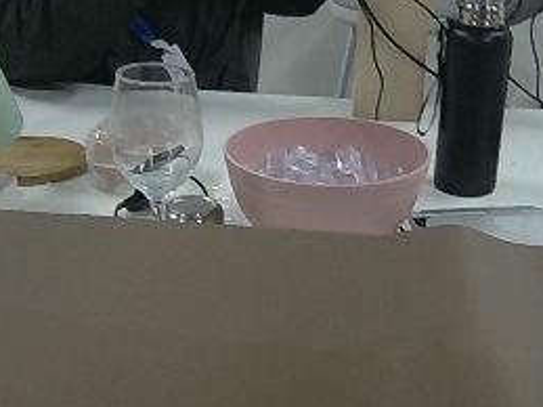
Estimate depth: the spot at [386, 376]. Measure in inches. ~21.7 in
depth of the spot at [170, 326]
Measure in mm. ~601 mm
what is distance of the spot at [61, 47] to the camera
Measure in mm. ~1393 mm
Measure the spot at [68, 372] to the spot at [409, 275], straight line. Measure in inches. ~9.4 in
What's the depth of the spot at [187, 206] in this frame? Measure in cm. ~89.1 cm
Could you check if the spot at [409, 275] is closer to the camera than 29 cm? no
